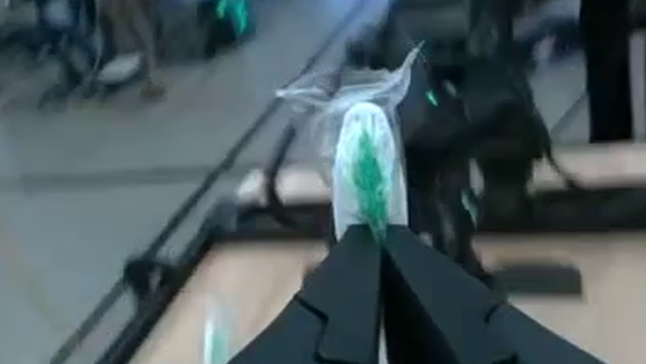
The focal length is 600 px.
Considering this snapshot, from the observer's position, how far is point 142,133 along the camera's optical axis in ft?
11.848

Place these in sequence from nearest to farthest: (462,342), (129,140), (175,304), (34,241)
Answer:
(462,342), (175,304), (34,241), (129,140)

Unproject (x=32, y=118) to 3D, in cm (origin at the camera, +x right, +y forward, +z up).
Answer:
(-219.2, 443.4, 48.2)

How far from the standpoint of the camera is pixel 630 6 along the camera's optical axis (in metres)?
0.951

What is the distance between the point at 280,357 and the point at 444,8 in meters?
0.374

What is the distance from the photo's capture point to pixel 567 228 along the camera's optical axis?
0.608m

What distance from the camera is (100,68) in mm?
4617

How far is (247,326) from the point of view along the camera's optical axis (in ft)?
2.006

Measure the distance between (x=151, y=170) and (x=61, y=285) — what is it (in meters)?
0.891

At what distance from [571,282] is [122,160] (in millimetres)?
3083

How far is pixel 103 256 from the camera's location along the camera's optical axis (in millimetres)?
2482

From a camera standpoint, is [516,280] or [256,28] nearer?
[516,280]

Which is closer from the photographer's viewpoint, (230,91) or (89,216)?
(89,216)

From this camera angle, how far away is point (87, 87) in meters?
4.413

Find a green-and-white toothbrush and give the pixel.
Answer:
[363,164]

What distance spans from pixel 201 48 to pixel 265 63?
0.799 metres

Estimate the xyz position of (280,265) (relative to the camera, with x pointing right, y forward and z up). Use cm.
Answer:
(-4.8, 68.5, -9.4)

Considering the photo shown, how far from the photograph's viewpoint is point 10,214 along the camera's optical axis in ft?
10.054
